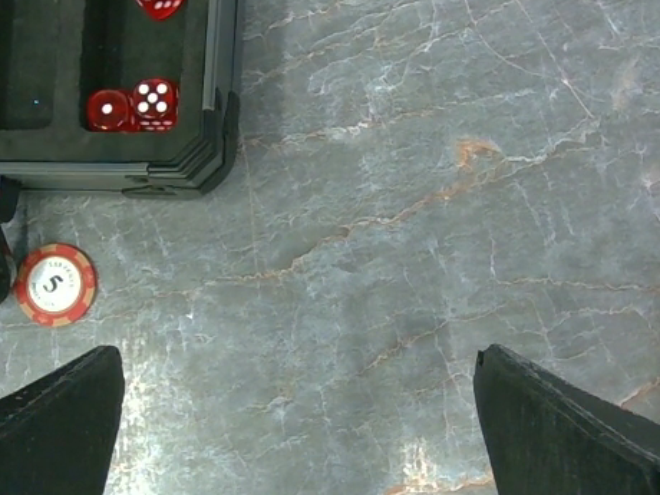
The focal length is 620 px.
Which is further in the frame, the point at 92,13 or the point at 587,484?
the point at 92,13

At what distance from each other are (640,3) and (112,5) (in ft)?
0.79

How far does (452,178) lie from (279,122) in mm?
86

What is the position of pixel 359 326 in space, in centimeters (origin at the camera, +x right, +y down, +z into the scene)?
(1.3, 3.7, 28.4)

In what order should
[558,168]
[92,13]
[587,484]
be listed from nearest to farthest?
[587,484], [92,13], [558,168]

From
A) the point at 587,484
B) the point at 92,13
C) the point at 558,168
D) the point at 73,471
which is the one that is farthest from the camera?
the point at 558,168

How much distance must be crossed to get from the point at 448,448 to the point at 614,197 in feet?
0.45

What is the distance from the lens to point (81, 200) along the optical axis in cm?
29.8

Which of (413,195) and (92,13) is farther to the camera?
(413,195)

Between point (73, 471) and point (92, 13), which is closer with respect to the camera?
point (73, 471)

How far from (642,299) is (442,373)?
0.10m

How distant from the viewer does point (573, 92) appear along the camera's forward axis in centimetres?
29.6

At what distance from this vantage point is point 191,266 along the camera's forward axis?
11.47 inches

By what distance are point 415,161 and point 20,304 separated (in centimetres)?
20.0

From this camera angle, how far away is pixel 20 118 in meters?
0.27

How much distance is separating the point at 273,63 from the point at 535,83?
12.4 centimetres

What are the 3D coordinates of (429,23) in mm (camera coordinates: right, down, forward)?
(47, -106, 304)

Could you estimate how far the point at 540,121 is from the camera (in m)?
0.29

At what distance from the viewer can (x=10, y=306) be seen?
292 millimetres

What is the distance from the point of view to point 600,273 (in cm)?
28.4

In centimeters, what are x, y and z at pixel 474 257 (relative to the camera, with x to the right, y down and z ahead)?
(6.6, 0.5, 28.7)

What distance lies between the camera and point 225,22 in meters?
0.27

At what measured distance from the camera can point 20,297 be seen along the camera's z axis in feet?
0.95
